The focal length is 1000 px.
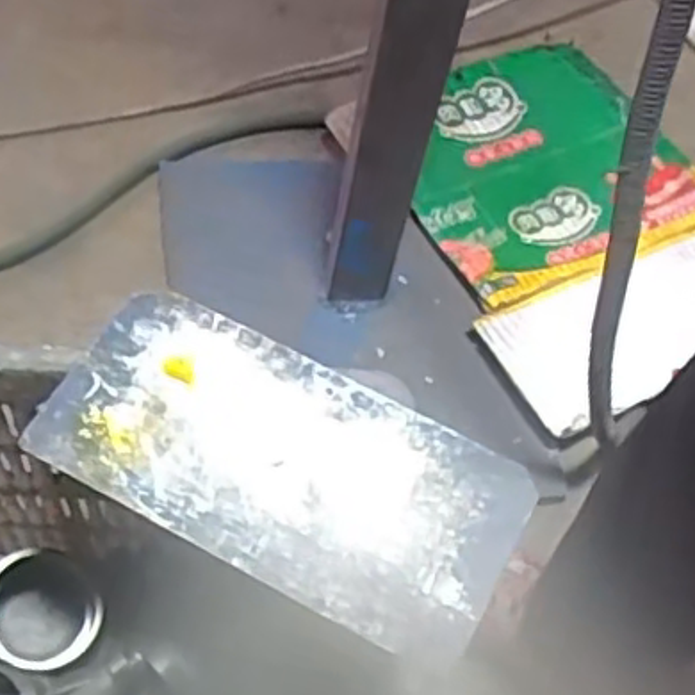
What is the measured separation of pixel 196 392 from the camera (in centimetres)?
50.1

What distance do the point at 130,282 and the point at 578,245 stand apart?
0.378 m

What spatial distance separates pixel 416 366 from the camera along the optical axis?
0.808 meters

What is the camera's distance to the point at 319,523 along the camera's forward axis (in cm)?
47.2

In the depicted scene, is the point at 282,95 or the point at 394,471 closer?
the point at 394,471

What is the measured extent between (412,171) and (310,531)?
31.4 centimetres

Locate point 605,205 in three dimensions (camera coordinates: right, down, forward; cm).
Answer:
(22.0, -11.9, 90.1)

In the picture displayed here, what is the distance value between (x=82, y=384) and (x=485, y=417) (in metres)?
0.381

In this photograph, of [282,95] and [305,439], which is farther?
[282,95]

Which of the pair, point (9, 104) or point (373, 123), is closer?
point (373, 123)

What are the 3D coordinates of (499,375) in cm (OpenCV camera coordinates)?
(11.9, 2.4, 80.1)

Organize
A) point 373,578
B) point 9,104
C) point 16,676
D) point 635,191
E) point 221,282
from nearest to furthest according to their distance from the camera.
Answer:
point 373,578 < point 635,191 < point 16,676 < point 221,282 < point 9,104

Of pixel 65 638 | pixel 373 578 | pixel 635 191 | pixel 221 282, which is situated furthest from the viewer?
pixel 221 282

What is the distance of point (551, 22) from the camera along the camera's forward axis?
3.429ft

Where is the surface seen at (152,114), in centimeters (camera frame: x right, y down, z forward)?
(-18.0, -21.0, 94.0)

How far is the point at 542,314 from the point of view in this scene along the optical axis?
0.799 meters

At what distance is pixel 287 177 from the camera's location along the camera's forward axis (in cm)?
90.3

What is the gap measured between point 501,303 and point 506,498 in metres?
0.343

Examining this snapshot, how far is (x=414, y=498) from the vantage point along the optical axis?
48.6cm

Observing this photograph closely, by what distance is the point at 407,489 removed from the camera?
48.8 centimetres

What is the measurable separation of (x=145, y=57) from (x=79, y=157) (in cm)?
12.7

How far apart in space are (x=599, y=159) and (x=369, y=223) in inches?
11.35

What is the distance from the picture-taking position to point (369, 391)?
0.511m
